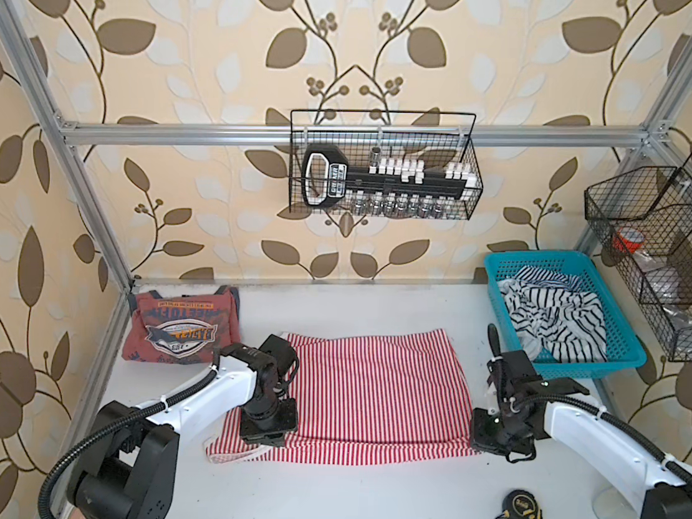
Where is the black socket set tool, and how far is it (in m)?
(393, 186), 0.847 m
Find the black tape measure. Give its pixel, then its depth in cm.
(520, 507), 83.0 cm
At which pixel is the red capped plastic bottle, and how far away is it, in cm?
(629, 238), 89.6 cm
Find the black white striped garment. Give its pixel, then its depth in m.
(551, 313), 1.090 m
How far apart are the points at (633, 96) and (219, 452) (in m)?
1.069
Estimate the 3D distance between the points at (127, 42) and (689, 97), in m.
1.039
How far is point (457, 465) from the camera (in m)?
0.921
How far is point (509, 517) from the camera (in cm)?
83.4
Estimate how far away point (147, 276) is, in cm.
126.6
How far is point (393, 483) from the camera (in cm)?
89.7
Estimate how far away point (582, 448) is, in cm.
56.6
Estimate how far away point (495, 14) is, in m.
0.785
